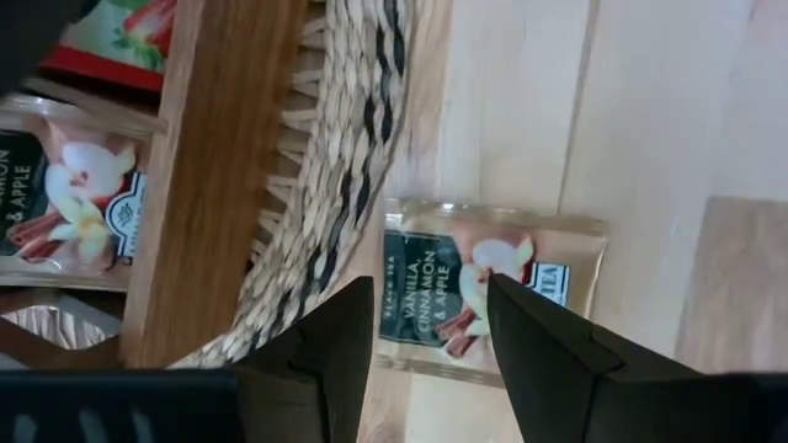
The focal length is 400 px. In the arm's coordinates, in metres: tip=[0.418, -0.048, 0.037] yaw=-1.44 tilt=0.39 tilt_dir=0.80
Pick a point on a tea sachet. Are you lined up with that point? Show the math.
Tea sachet: pixel (429, 286)
Where the gripper would land: (449, 274)
Error right in the picture ~ -0.008 m
Error up in the picture ~ -0.005 m
Picture right, in the arm's axes = (cos(yaw), sin(yaw)) = (cos(-1.44), sin(-1.44)) = (0.130, -0.991)
Picture up, in the arm's axes = (-sin(yaw), cos(yaw)) = (0.991, 0.130)
Move = error right * picture right + error up * picture up = -0.008 * (0.130, -0.991) + (-0.005) * (0.991, 0.130) = (-0.006, 0.007) m
Goal = tip + move = (0.418, -0.048) + (-0.006, 0.007) = (0.412, -0.041) m
Distance to move = sqrt((-0.006)**2 + 0.007**2) = 0.009 m
Lined up (within 0.02 m)? 0.009 < 0.02, so yes
